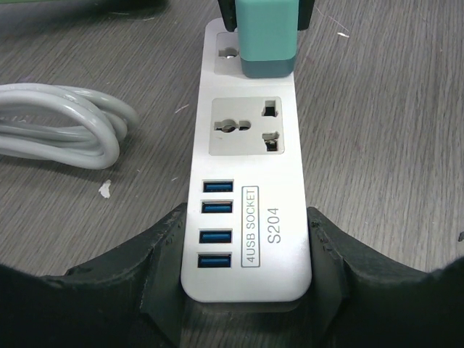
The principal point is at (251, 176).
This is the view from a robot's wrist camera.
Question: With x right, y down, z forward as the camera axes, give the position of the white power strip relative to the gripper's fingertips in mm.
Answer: (0, 16, -33)

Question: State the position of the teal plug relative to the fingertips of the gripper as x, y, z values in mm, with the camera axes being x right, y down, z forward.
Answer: (9, -84, -19)

